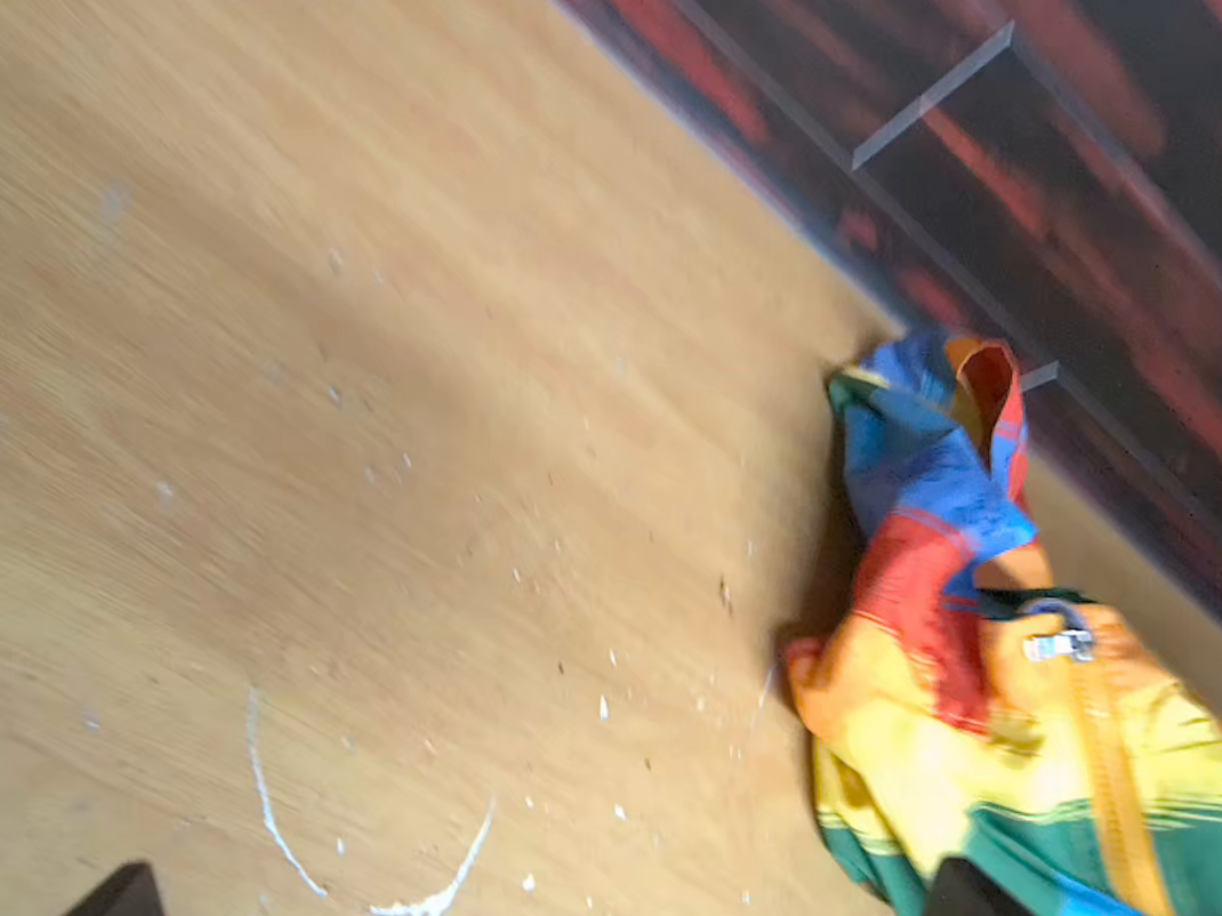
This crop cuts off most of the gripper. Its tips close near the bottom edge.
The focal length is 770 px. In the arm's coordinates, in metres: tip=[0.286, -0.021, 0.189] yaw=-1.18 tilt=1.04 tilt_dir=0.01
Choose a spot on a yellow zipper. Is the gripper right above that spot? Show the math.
Yellow zipper: pixel (1120, 802)
Where the gripper would land: (195, 871)
Error right in the image ≈ 0.334 m
Error up in the image ≈ 0.019 m
Image right, in the arm's axes = (cos(yaw), sin(yaw)) = (cos(-1.18), sin(-1.18)) = (0.381, -0.925)
Image up, in the arm's axes = (-sin(yaw), cos(yaw)) = (0.925, 0.381)
Move = error right · image right + error up · image up = 0.334 · (0.381, -0.925) + 0.019 · (0.925, 0.381) = (0.145, -0.302) m
New position = tip + move = (0.286, -0.021) + (0.145, -0.302) = (0.431, -0.323) m
Distance to move = √(0.145² + (-0.302)²) = 0.335 m
Lined up (within 0.02 m)? 0.335 ≥ 0.02, so no
